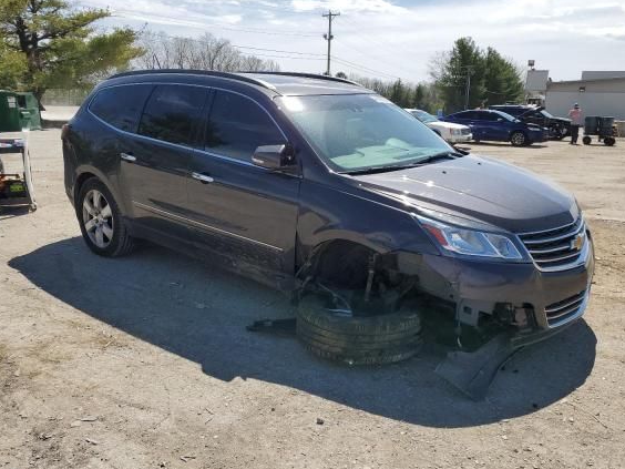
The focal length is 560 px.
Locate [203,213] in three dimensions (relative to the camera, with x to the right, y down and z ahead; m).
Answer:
(-0.90, -0.17, 4.67)

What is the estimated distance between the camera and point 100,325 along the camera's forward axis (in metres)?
4.39

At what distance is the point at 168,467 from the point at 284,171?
210 centimetres

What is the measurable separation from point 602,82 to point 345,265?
56811mm

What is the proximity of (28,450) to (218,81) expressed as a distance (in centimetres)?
309

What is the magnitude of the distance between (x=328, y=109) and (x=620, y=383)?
2874mm

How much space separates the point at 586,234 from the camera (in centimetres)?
412

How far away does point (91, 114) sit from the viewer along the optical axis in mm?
5928

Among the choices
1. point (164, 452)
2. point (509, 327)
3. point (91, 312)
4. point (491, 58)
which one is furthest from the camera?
point (491, 58)

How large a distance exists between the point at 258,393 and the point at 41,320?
81.5 inches

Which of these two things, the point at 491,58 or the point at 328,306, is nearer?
the point at 328,306

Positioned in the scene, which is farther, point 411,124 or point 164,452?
point 411,124

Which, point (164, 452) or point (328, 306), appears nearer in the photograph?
point (164, 452)

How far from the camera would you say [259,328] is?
4197 mm

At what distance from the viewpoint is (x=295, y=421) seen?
3169mm

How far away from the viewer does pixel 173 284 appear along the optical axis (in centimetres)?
523

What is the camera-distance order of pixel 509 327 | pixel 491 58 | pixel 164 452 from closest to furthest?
pixel 164 452, pixel 509 327, pixel 491 58

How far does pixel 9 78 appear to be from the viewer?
2808 cm

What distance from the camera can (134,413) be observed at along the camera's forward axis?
3.25m

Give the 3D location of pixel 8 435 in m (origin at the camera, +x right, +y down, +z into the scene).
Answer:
(-1.61, 1.06, 3.04)

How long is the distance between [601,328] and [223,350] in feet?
9.58

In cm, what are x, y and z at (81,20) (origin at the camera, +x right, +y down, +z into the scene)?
(-1275, -1181, 3161)

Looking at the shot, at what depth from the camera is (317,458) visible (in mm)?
2866
